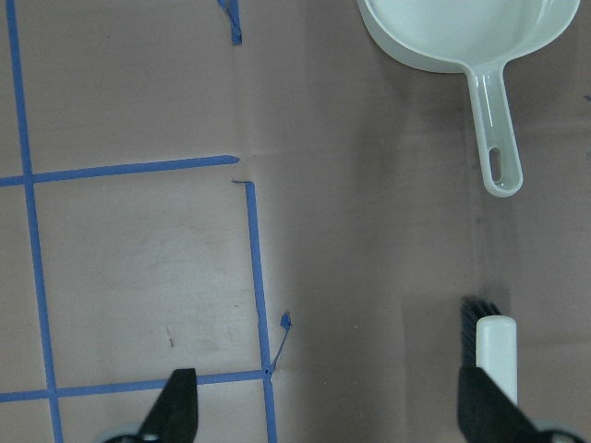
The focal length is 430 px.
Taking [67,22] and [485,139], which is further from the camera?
[67,22]

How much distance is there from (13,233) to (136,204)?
0.140 meters

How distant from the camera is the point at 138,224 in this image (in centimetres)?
46.9

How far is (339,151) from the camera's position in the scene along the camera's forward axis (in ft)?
1.526

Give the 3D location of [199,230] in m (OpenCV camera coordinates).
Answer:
(-0.107, 0.008, 0.469)

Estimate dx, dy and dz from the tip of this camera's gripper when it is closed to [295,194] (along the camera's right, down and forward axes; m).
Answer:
(-0.015, -0.089, 0.307)

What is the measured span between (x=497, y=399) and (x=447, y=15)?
1.463ft

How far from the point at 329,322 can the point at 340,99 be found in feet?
0.801

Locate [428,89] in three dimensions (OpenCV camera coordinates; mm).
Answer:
(141, -145, 463)

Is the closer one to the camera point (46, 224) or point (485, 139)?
point (485, 139)

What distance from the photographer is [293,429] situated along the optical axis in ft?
1.562

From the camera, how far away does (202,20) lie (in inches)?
18.14

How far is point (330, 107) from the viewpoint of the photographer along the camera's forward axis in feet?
1.521

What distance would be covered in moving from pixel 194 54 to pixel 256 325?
0.991ft

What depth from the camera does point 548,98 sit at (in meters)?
0.463

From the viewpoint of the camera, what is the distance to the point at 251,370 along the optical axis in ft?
1.554

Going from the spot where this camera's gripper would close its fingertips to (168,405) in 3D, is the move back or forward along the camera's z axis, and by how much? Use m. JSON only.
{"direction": "back", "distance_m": 0.041}

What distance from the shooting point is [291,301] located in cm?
47.1

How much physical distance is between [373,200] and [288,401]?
0.793 ft

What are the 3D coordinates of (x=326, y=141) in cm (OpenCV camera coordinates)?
(3.1, -8.9, 46.5)

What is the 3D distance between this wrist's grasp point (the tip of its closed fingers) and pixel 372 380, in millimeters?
342

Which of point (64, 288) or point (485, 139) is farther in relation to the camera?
point (64, 288)

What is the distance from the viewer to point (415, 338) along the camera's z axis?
0.472 metres

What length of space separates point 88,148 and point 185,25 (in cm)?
17.0

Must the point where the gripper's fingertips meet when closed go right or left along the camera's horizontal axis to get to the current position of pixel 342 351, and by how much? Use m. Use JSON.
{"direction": "right", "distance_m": 0.036}
